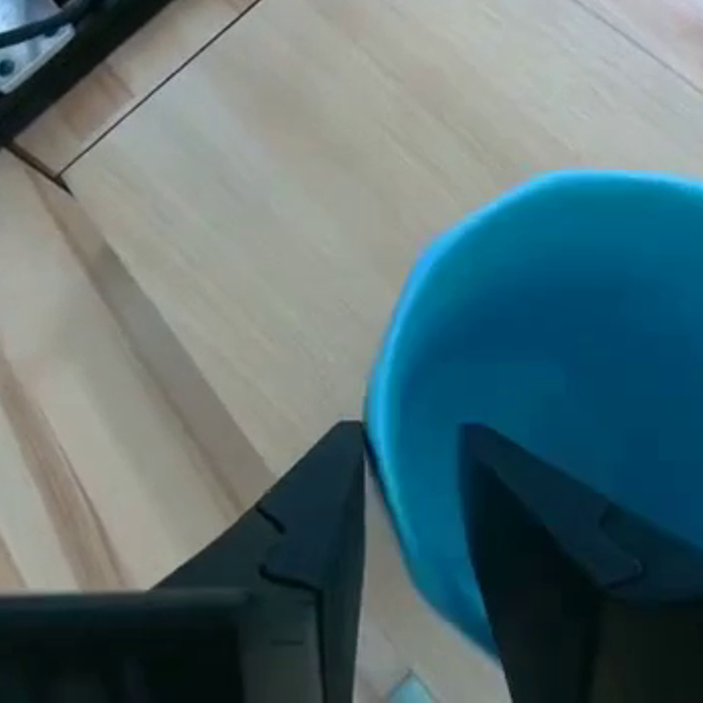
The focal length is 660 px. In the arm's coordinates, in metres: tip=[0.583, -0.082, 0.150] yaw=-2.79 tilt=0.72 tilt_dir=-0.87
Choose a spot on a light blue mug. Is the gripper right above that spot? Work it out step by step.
Light blue mug: pixel (621, 326)
Going straight down, the gripper lands at: (505, 502)
Offset right in the picture ≈ 0.035 m
Offset up in the picture ≈ 0.030 m
Picture right, in the arm's axes = (cos(yaw), sin(yaw)) = (cos(-2.79), sin(-2.79)) = (-0.939, -0.344)
Picture up, in the arm's axes = (-sin(yaw), cos(yaw)) = (0.344, -0.939)
Move = offset right × picture right + offset up × picture up = 0.035 × (-0.939, -0.344) + 0.030 × (0.344, -0.939) = (-0.023, -0.040) m
Goal = tip + move = (0.583, -0.082) + (-0.023, -0.040) = (0.560, -0.122) m
Distance to move = √((-0.023)² + (-0.040)²) = 0.046 m
Lined up (within 0.02 m)? 0.046 ≥ 0.02, so no
